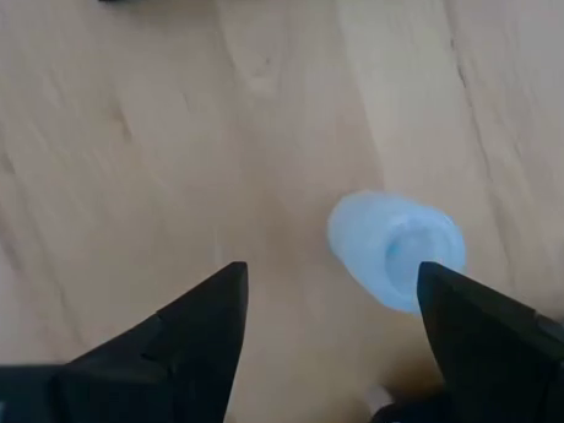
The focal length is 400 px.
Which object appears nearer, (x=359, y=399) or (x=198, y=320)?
(x=198, y=320)

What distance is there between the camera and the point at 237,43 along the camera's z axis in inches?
6.25

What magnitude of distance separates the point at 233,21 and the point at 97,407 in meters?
0.15

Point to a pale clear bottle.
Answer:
[395,250]

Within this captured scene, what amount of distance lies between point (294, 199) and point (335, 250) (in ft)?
0.09

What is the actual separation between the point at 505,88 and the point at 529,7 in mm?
35

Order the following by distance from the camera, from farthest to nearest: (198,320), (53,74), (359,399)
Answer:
(359,399)
(53,74)
(198,320)

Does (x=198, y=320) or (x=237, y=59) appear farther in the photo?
(x=237, y=59)

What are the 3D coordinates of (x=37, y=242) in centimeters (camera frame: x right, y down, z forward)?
(-10.0, 1.3, 16.6)

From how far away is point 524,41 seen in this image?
0.16 m

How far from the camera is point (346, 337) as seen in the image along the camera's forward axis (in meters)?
0.18

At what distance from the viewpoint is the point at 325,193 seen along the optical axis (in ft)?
0.55

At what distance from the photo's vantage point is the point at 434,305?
9.9 cm

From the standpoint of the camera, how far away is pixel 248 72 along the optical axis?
0.16m

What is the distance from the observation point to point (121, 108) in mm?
161

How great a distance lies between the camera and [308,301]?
174mm

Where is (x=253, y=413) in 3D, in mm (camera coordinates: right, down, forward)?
(-13, 91, 179)

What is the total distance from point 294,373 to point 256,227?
0.07m
